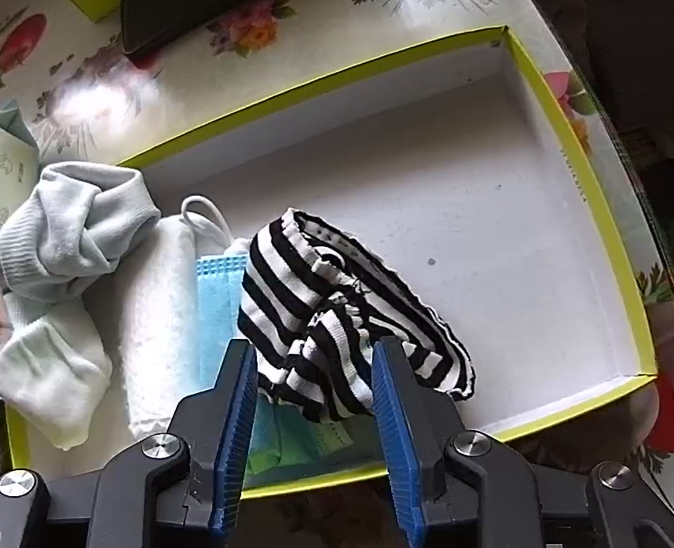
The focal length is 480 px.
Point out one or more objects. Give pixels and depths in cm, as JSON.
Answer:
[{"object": "shallow yellow-green box lid", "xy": [521, 218], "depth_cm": 18.9}, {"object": "white towel", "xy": [163, 323], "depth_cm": 19.1}, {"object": "black-and-white striped cloth", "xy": [343, 315], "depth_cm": 15.6}, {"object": "blue face mask", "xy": [217, 315], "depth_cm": 17.7}]

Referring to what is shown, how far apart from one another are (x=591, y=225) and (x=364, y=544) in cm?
15.5

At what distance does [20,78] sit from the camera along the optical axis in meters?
0.32

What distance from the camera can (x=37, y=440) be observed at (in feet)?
0.68

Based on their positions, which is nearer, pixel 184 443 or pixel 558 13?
pixel 184 443

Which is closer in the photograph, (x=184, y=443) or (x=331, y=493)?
(x=184, y=443)

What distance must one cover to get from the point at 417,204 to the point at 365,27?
0.11 metres

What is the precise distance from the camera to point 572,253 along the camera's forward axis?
7.09 inches

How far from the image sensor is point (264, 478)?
0.546 ft

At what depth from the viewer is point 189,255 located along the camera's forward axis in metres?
0.21

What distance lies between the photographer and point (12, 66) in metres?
0.33

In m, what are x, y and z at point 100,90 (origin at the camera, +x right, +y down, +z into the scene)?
(-0.160, -0.122, 0.280)

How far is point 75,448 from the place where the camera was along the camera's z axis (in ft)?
0.70

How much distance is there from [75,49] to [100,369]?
0.851ft

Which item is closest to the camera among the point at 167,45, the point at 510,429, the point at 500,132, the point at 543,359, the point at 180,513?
the point at 180,513

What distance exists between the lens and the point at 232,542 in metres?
0.19

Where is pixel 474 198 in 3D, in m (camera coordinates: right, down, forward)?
(0.058, -0.031, 0.196)
